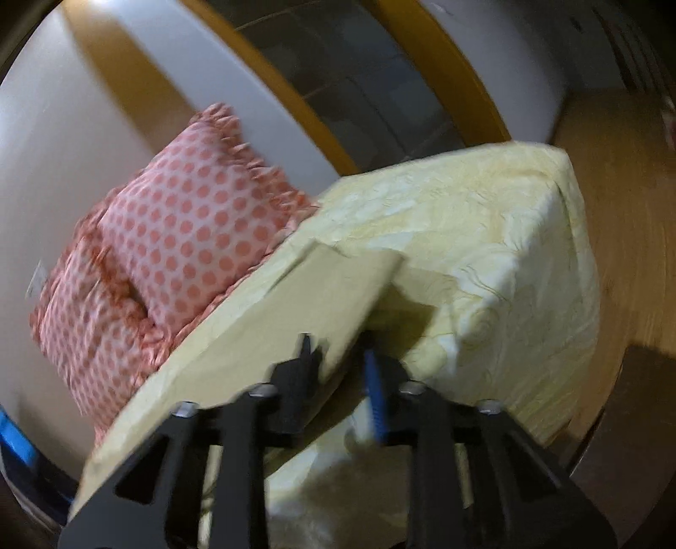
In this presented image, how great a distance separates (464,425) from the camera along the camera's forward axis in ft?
0.206

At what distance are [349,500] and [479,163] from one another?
0.244 m

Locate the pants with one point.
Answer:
(296, 304)

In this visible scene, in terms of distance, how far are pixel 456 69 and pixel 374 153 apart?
2.034 ft

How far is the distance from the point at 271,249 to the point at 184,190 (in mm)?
219

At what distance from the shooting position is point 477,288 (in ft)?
0.362

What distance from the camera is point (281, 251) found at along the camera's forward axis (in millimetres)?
401

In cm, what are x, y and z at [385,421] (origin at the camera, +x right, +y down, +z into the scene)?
(1.4, 4.1, 6.6)

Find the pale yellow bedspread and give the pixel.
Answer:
(486, 237)

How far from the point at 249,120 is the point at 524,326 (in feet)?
2.360

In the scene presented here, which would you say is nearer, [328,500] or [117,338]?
[328,500]

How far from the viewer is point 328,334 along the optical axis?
0.125 meters

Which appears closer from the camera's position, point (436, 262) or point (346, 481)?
point (346, 481)

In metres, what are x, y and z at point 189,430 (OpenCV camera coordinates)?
(-0.043, 0.044, 0.057)

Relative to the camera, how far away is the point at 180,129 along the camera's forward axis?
0.513 metres

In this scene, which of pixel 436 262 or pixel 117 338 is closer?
pixel 436 262

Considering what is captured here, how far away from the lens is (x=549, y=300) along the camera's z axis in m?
0.108

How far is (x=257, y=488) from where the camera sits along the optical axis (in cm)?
4.2

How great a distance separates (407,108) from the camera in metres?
1.033
